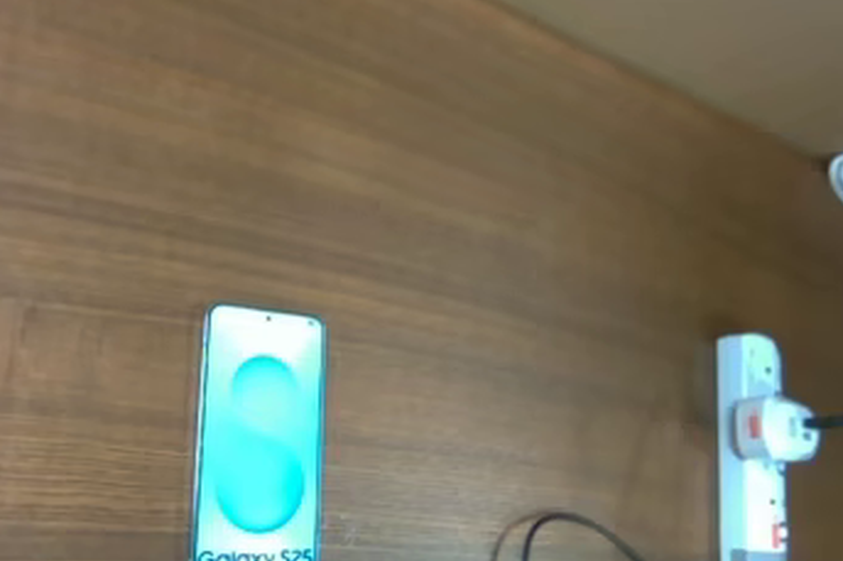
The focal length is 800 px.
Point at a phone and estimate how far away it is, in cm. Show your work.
Position in the image: (263, 361)
Edges: (196, 443), (321, 448)
Apparent span = √((321 - 196)² + (448 - 443)²) = 125 px
Real span ≈ 6.9 cm
Distance = focal length · real span / apparent span = 800 · 6.9 / 125 = 44.2 cm
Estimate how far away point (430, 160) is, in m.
0.534
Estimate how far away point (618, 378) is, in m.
0.597
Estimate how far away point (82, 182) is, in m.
0.407
